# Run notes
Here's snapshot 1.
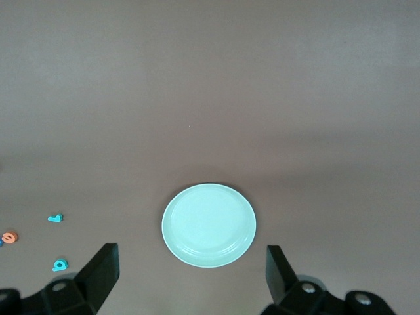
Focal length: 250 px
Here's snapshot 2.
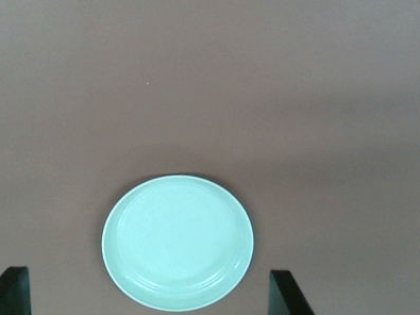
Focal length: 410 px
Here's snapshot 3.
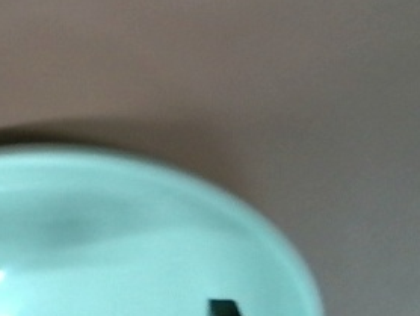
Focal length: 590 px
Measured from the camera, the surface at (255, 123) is 20cm away.
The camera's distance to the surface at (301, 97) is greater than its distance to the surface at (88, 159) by 3cm.
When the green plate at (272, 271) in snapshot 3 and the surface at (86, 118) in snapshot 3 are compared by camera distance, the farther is the green plate at (272, 271) in snapshot 3.
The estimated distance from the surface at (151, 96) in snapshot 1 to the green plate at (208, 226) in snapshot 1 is 30cm.
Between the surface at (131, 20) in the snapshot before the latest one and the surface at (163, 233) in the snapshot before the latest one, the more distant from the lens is the surface at (163, 233) in the snapshot before the latest one.
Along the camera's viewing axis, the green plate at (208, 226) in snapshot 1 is 55cm out.
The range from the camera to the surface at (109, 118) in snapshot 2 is 51cm.
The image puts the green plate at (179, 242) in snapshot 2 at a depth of 57cm.
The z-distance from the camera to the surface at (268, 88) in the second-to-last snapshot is 52cm.
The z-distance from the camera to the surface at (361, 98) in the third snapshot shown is 20cm.
